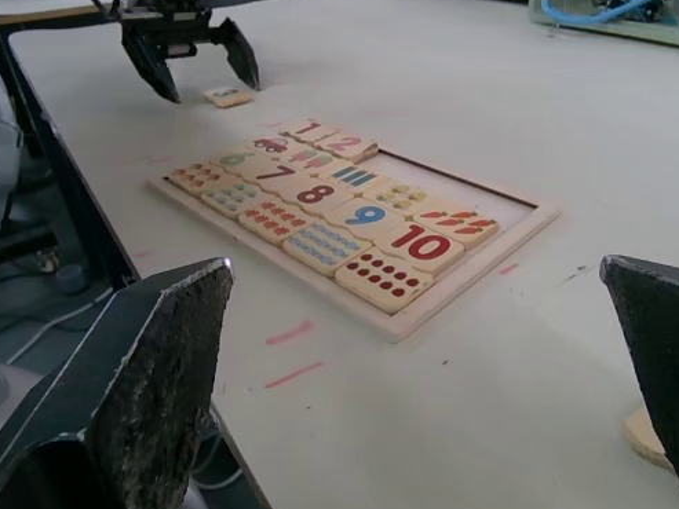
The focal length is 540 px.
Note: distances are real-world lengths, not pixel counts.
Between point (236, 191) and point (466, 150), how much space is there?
5.71 inches

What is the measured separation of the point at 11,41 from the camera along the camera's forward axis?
0.682m

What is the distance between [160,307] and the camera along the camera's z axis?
72mm

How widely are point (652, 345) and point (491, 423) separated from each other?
9.4 centimetres

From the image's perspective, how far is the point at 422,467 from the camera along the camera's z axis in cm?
16.0

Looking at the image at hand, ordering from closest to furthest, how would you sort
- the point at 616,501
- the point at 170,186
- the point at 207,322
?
the point at 207,322
the point at 616,501
the point at 170,186

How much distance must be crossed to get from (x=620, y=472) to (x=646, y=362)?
85mm

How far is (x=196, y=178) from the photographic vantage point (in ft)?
1.049

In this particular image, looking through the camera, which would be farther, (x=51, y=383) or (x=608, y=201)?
(x=608, y=201)

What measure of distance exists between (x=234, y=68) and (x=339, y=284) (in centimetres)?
31.3

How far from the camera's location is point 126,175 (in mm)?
341

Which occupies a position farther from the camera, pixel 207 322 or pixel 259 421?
pixel 259 421

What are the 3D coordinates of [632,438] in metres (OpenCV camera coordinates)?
(0.089, 0.056, 0.159)

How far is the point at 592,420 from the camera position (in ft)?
0.549

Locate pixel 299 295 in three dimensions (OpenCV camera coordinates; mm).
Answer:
(-17, 17, 230)

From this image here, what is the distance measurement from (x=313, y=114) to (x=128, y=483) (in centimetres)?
36.8

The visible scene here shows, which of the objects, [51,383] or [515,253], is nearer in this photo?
[51,383]

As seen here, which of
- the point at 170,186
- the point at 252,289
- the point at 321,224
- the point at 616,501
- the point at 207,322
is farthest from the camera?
the point at 170,186

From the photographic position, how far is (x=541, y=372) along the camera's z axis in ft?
0.609

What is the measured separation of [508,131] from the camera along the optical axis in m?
0.354

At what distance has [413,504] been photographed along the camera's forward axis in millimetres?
151

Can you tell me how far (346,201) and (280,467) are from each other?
0.153 meters

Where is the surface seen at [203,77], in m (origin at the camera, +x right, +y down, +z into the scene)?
(-0.128, -0.166, 0.503)
